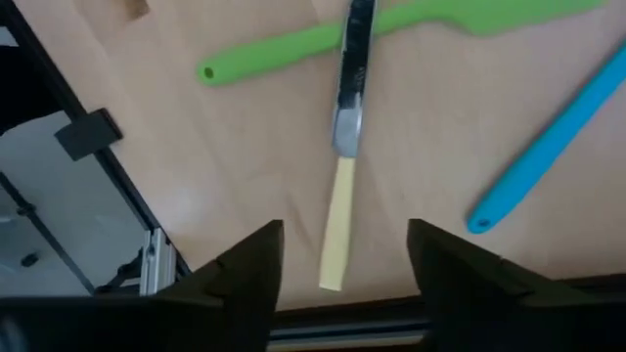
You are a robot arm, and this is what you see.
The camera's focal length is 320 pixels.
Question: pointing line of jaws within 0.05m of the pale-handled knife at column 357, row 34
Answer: No

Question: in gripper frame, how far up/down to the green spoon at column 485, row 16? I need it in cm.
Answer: 8cm up

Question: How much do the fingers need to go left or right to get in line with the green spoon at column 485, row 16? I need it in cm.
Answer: 7cm right

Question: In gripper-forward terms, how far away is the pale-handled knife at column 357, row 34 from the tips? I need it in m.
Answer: About 0.08m

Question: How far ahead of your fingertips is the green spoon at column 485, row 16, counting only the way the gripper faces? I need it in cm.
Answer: About 7cm

